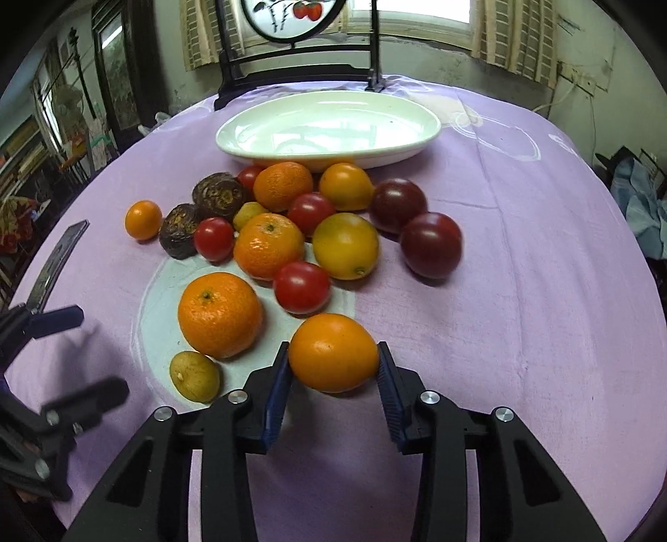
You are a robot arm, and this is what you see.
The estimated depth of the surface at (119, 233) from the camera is 8 in.
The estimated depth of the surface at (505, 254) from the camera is 6 in.
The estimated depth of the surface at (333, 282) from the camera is 6 in.
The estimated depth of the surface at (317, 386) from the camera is 4 in.
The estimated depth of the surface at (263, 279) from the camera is 6 in.
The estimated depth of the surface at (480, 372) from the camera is 5 in.
